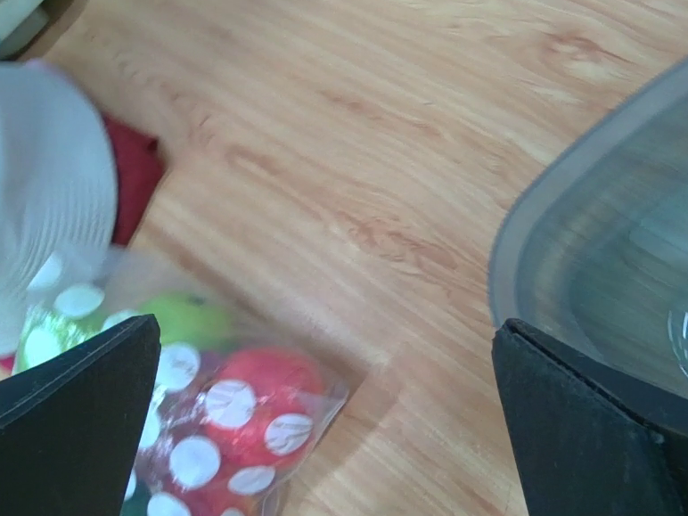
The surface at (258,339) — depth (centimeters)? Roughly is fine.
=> Close to 38 centimeters.
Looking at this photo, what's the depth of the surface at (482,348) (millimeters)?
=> 389 millimeters or so.
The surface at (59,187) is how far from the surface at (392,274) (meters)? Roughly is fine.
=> That's roughly 0.28 meters.
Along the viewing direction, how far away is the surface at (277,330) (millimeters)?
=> It's 433 millimeters away.
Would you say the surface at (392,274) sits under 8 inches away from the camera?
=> nope
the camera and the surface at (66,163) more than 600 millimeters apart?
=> nope
